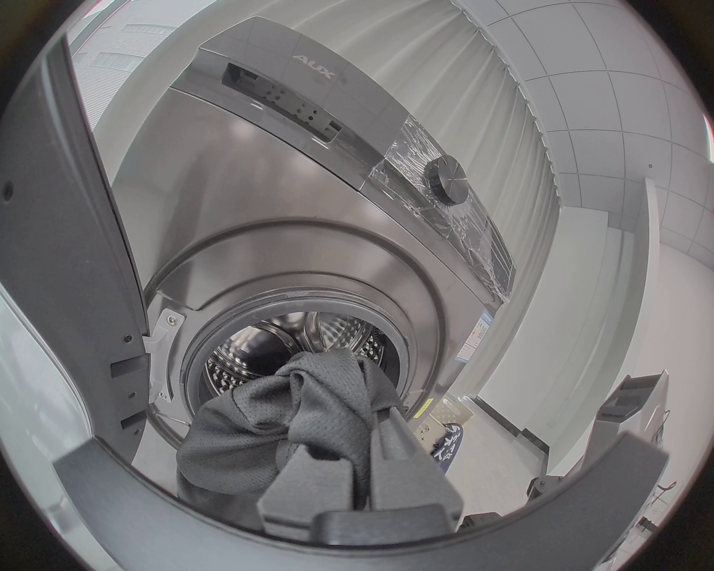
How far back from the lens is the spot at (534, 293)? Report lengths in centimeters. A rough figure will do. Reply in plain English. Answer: The distance between the lens and the spot at (534, 293) is 175 centimeters.
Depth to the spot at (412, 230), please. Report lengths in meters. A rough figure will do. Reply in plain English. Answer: From the viewpoint of this photo, the spot at (412, 230) is 0.20 meters away.
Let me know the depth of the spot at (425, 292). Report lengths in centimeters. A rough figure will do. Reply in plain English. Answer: The camera is separated from the spot at (425, 292) by 25 centimeters.
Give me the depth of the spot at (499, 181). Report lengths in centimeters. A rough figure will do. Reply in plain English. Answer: From the viewpoint of this photo, the spot at (499, 181) is 97 centimeters away.
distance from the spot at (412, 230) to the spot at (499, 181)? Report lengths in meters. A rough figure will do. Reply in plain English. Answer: The direct distance between the spot at (412, 230) and the spot at (499, 181) works out to 1.30 meters.
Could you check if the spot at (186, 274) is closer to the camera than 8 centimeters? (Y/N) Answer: N
